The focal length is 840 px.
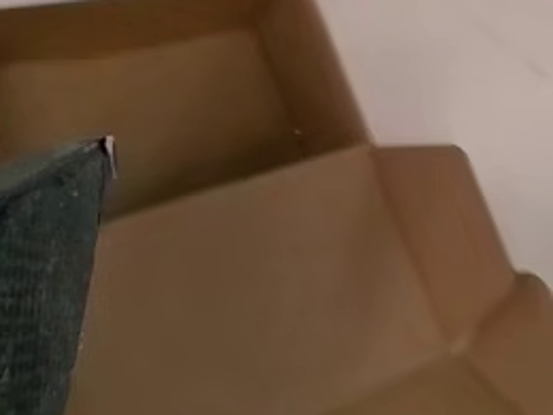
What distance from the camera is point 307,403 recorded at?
0.985ft

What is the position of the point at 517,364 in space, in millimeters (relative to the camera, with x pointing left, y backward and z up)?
(-87, -306, -57)

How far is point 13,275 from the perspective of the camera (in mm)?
77

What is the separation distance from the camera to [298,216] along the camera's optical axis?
0.32 m

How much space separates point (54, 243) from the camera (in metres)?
0.09

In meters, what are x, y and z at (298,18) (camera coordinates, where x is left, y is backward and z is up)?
(-0.009, -0.359, 0.082)

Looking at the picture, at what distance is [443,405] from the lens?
1.005 feet

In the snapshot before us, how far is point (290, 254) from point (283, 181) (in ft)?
0.09

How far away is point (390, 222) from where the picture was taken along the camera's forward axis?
1.095ft

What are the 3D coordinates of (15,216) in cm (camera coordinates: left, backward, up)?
(2.3, -7.8, 0.0)

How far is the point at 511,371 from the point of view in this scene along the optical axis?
308 mm

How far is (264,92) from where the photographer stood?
38.0 centimetres

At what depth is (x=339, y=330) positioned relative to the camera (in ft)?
1.03
